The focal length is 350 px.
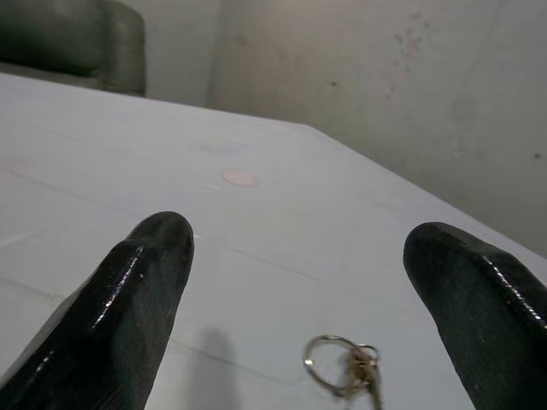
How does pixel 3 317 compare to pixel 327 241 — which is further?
pixel 327 241

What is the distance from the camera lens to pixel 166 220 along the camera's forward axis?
0.094 m

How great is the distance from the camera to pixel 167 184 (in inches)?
15.47

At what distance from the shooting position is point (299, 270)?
307 millimetres

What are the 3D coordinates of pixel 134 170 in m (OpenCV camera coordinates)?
(-0.165, -0.039, 0.403)

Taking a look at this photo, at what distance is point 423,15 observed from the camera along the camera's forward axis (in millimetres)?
841

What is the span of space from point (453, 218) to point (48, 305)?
56.2 cm

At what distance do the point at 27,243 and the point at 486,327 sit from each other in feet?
0.948

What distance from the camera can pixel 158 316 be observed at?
2.97 inches

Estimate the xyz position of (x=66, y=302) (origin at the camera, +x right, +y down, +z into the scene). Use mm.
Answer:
(-39, 18, 64)

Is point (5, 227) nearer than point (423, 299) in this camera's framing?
No

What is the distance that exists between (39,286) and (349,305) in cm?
22.1

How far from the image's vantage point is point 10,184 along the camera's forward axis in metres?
0.314

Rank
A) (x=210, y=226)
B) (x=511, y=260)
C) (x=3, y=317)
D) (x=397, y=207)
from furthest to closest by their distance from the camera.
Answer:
1. (x=397, y=207)
2. (x=210, y=226)
3. (x=3, y=317)
4. (x=511, y=260)

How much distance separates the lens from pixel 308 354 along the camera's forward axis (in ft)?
0.731

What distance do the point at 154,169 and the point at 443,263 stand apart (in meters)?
0.388

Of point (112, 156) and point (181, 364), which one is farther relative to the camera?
point (112, 156)

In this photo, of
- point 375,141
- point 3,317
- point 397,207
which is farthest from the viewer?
point 375,141

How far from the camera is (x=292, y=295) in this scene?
273mm

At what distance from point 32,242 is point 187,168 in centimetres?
21.5

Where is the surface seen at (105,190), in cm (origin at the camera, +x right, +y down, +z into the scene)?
(-17.1, -1.3, 34.5)

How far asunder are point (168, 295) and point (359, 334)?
20.3 centimetres

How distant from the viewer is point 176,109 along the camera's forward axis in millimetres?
801
